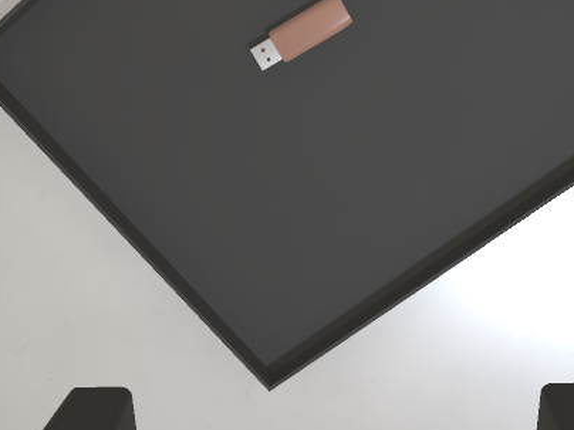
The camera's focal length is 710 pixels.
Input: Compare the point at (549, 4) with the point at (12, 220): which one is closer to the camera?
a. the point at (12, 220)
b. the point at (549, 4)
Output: b. the point at (549, 4)
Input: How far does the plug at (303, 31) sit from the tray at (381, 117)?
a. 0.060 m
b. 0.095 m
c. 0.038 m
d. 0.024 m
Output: a. 0.060 m
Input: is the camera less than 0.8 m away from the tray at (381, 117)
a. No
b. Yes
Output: b. Yes
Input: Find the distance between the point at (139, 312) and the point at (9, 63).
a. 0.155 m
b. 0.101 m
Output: a. 0.155 m
